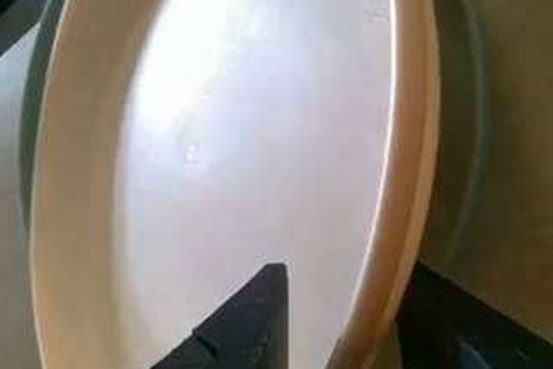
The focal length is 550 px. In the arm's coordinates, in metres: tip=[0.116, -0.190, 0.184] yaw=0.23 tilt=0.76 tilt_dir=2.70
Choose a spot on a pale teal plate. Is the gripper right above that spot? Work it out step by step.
Pale teal plate: pixel (460, 90)
Spot straight below the gripper: (438, 273)
Offset right in the image ≈ 0.008 m
Offset up in the image ≈ 0.048 m
Image right, in the arm's axes = (cos(yaw), sin(yaw)) = (cos(0.23), sin(0.23)) = (0.974, 0.228)
Image up, in the arm's axes = (-sin(yaw), cos(yaw)) = (-0.228, 0.974)
Move = offset right · image right + offset up · image up = 0.008 · (0.974, 0.228) + 0.048 · (-0.228, 0.974) = (-0.003, 0.049) m
Target = tip + move = (0.116, -0.190) + (-0.003, 0.049) = (0.113, -0.141) m
Distance to move = √((-0.003)² + 0.049²) = 0.049 m
Lined up (within 0.02 m)? 0.049 ≥ 0.02, so no
